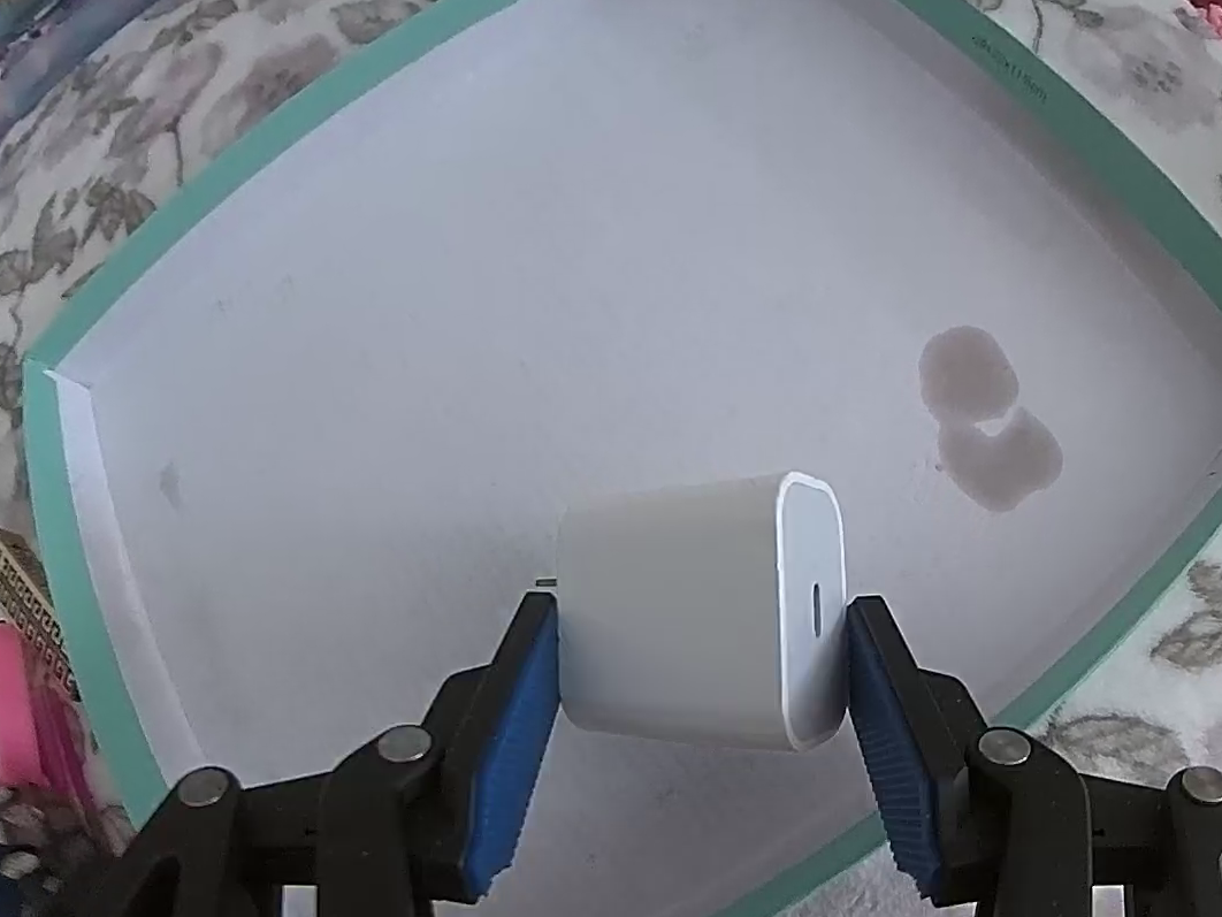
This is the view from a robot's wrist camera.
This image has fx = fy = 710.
Q1. will need to grip the white charger cube, how wide is it
Give it in inches.
A1. 1.8 in

